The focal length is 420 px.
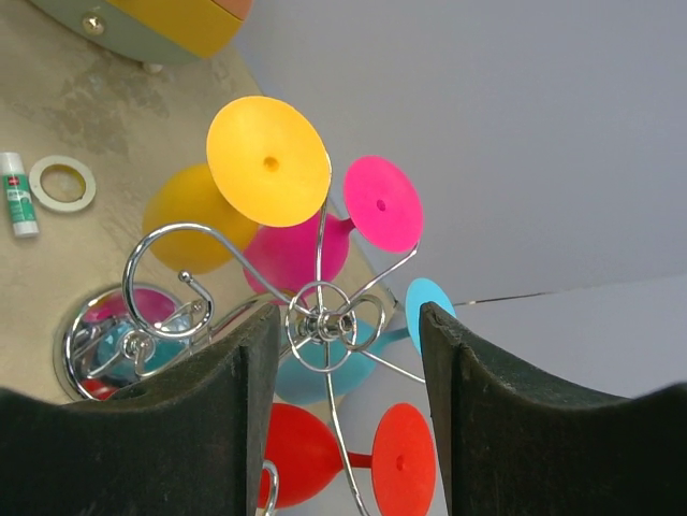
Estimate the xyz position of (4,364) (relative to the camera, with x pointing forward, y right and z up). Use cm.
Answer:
(39.2, -32.6, -9.5)

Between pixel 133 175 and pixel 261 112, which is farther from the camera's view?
pixel 133 175

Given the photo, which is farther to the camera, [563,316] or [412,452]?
[563,316]

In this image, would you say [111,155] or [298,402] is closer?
[298,402]

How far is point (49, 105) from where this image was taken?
45.7 cm

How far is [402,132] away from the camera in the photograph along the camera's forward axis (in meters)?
0.648

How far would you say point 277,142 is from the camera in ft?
0.794

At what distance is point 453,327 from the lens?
0.115 meters

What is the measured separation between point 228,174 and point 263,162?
0.087 feet

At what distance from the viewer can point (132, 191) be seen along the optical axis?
0.508 metres

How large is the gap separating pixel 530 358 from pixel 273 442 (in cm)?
44.2

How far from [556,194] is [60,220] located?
2.056 feet

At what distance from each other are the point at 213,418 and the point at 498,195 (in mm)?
630

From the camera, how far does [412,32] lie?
553mm

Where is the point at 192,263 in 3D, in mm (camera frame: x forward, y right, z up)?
(341, -128, 0)

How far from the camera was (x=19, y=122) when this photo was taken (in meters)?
0.434

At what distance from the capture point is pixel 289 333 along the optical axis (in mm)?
247

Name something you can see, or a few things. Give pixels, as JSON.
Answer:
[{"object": "pink glass", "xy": [382, 204]}, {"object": "red glass", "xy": [403, 461]}, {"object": "blue glass", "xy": [426, 291]}, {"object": "yellow-orange glass", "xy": [268, 161]}]
